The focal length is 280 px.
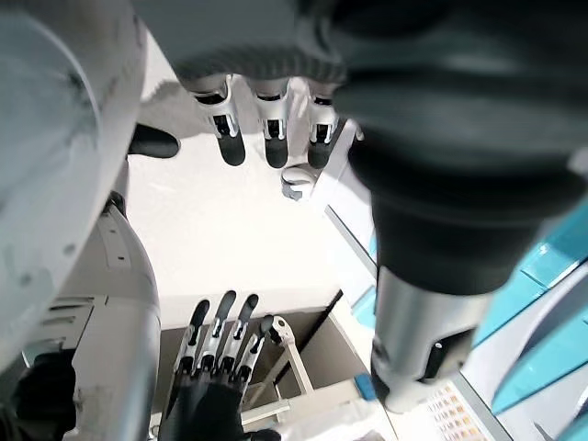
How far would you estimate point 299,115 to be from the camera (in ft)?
2.569

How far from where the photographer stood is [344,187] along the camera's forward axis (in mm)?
659

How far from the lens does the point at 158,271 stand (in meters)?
0.939

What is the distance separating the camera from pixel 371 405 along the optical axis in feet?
4.124

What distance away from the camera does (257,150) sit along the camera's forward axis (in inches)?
31.58

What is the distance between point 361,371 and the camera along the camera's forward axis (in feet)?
4.614

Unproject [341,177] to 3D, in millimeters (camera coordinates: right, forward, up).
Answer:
(126, 673, 151)

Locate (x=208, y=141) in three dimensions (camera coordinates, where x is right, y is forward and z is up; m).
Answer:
(-0.208, 0.734, 0.258)

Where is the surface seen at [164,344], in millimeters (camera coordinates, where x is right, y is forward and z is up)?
(-520, 1194, -436)

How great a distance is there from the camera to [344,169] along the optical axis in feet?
2.174

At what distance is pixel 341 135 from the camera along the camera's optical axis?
26.61 inches

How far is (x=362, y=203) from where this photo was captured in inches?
23.98
